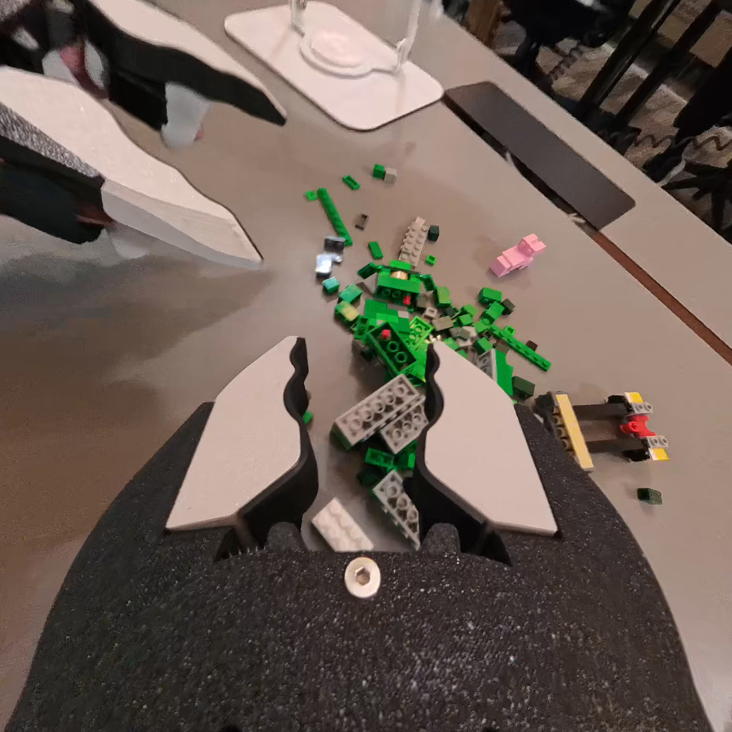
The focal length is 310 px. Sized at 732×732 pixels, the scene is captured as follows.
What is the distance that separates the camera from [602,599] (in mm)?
51

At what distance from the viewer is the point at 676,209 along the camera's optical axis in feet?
1.219

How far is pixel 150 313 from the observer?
198mm

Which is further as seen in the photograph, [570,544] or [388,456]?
[388,456]

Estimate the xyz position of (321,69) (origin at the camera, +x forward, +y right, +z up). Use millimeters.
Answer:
(338, -48, 326)

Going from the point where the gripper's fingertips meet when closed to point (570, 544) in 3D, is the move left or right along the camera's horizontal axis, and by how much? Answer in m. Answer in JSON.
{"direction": "right", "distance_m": 0.038}

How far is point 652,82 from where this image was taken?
4.113ft

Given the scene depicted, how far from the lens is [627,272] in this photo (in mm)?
306

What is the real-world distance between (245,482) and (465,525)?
48 millimetres

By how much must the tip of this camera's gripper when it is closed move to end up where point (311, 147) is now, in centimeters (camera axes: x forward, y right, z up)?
(15.0, -5.2, 19.9)

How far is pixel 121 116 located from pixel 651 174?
231.8 centimetres

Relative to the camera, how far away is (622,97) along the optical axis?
7.505 feet

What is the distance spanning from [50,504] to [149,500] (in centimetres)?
14.4

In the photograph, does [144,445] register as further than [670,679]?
Yes

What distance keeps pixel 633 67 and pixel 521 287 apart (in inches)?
153.48

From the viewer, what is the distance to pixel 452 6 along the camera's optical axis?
220.2 centimetres

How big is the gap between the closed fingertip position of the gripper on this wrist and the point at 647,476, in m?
0.233

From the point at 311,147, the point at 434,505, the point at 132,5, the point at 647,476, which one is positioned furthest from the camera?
the point at 311,147

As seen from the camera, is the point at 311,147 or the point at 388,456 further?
the point at 311,147

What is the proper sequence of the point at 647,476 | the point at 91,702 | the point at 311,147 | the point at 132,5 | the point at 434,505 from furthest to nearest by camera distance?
the point at 311,147 → the point at 647,476 → the point at 132,5 → the point at 434,505 → the point at 91,702

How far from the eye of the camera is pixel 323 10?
1.298 ft

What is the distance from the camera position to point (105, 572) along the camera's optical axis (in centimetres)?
5.3

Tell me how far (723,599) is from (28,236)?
0.508 m

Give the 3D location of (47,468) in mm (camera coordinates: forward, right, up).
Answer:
(156, -162, -52)

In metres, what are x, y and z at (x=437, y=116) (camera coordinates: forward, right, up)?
(0.355, 0.082, 0.288)

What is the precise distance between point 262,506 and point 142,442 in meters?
0.146

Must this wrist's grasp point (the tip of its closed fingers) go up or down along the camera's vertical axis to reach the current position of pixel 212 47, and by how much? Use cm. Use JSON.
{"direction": "up", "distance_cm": 15.2}
